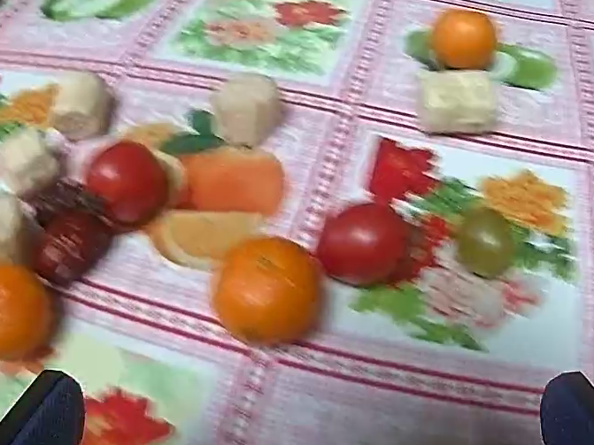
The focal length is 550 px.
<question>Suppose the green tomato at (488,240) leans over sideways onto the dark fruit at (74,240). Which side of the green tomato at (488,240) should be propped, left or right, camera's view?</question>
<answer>left</answer>
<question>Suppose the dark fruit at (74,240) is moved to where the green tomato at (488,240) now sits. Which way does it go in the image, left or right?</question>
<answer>right</answer>
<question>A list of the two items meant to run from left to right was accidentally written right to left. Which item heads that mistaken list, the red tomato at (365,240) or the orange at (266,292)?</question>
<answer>the red tomato</answer>
